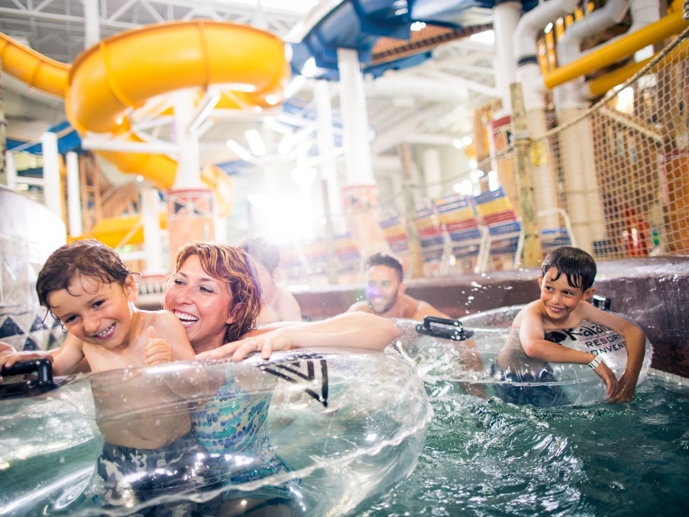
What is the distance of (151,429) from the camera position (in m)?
1.37

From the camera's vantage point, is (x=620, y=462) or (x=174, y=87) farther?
(x=174, y=87)

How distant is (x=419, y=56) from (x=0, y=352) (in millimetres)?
10611

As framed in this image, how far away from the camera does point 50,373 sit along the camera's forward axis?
1259mm

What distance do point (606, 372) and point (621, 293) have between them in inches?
37.7

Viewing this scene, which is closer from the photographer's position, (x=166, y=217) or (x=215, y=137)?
(x=166, y=217)

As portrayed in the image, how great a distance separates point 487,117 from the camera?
9134 millimetres

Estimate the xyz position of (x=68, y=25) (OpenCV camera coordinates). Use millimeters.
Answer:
(-6603, -5572, 11060)

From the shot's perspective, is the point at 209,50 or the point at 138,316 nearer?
the point at 138,316

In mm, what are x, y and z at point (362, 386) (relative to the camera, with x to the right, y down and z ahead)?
(64, 465, 1707)

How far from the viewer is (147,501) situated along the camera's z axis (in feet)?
4.24

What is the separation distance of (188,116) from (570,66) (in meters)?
6.24

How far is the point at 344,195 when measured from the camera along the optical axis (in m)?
8.98

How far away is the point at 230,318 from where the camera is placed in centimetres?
173

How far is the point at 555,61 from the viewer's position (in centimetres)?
901

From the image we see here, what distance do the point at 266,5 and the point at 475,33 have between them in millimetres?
5094

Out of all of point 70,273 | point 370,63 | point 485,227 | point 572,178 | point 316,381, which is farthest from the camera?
point 370,63

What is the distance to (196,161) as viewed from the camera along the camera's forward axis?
841 centimetres

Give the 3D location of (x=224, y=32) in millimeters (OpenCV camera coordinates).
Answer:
(-1596, -2995, 6185)

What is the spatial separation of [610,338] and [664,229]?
3.44 m

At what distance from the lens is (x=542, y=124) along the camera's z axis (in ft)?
24.7

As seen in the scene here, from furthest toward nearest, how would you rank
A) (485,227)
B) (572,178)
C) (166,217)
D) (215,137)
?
(215,137) > (166,217) > (572,178) > (485,227)

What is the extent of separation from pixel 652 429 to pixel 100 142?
8.69m
